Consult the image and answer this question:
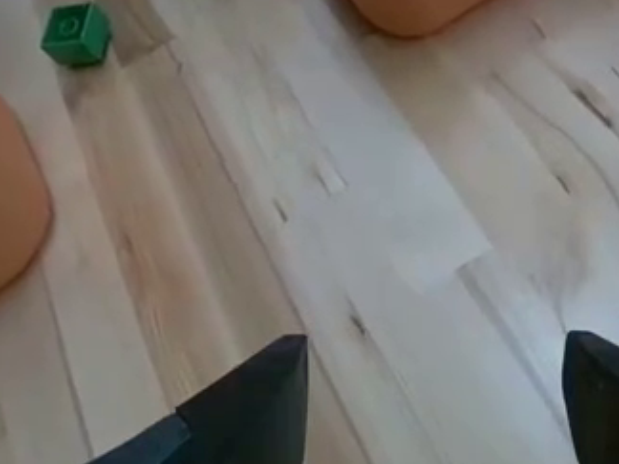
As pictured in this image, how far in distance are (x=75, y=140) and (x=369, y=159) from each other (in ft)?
0.633

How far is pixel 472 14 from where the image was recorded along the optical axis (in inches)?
13.46

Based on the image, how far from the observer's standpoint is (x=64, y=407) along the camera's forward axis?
1.068ft

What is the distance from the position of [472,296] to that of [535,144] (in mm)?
85

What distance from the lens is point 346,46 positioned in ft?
1.189

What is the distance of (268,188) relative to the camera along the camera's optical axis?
339 millimetres

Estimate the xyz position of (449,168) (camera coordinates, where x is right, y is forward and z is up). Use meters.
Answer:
(0.072, 0.308, 0.032)

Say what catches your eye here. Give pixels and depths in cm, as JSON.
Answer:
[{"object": "green block", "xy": [77, 33], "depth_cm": 41.4}]

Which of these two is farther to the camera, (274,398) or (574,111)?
(574,111)

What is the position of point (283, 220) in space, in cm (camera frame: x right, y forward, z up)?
(-1.2, 32.8, 0.6)

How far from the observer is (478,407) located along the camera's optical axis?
257 millimetres

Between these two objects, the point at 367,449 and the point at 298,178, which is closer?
the point at 367,449

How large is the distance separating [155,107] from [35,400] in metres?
0.181

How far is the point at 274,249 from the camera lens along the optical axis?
32.3cm

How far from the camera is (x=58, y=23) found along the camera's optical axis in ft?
1.377

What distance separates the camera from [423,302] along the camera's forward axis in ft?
0.934

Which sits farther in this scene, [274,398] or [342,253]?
[342,253]

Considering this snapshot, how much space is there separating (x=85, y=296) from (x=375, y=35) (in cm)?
22.0
